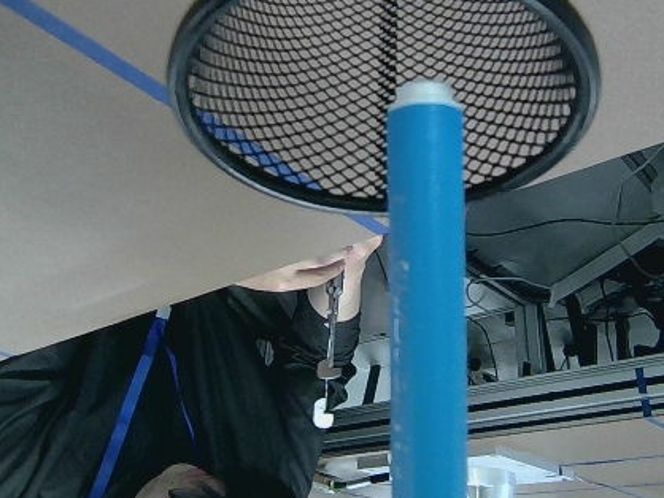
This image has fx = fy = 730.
Q1. What's the depth to the blue pen at <429, 344>? Measure in millimetres.
A1. Around 128 millimetres.

Q2. How far is it from the blue pen at <429, 344> over to pixel <577, 265>? Measure in millimetres.
A2. Around 2178 millimetres.

Q3. Compute the norm of the vector from pixel <291, 432> to pixel <590, 5>. Measure in millimetres.
A3. Around 896 millimetres.

Q4. Can you estimate how far pixel <559, 248> is from pixel <213, 490>? Measure in millimetres.
A4. Around 1500 millimetres.

